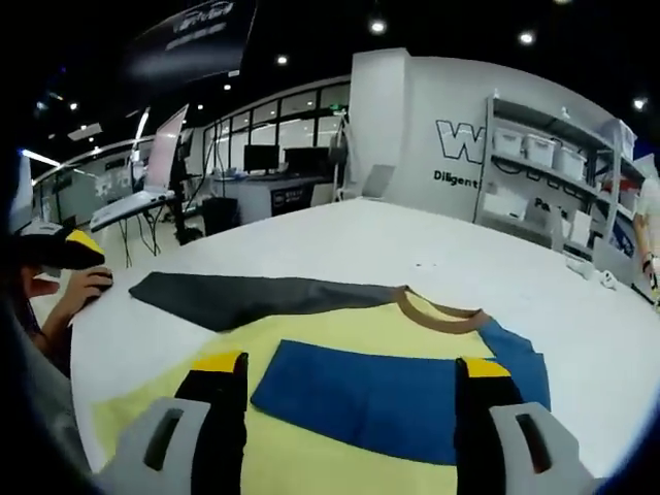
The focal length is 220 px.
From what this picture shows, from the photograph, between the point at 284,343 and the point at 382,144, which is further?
the point at 382,144

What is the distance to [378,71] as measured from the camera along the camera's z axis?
1872mm

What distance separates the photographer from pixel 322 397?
15.7cm

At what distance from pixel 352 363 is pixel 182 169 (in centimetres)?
304.8

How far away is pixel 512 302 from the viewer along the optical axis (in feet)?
0.960

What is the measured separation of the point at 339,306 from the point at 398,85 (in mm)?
2630

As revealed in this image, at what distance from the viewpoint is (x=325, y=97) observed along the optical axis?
118.99 inches

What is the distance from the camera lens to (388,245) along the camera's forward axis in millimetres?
496

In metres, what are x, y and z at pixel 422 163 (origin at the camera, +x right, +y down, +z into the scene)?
(0.948, -1.118, 2.282)

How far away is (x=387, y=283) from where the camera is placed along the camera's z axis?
0.346m

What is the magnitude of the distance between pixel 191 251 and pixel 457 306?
21.10 inches

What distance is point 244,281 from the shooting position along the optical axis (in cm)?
32.0

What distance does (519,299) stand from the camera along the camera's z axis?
300 millimetres

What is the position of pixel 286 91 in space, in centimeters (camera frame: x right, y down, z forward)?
(-109.1, -328.8, 327.3)

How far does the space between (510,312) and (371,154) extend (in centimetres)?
241.1

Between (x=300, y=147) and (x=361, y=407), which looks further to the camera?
(x=300, y=147)

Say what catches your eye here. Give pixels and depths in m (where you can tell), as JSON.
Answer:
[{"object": "white round table", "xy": [341, 242], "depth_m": 0.496}, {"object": "dark grey sleeve", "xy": [253, 297], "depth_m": 0.282}, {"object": "brown collar band", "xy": [438, 323]}]

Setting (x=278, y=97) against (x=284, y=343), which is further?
(x=278, y=97)
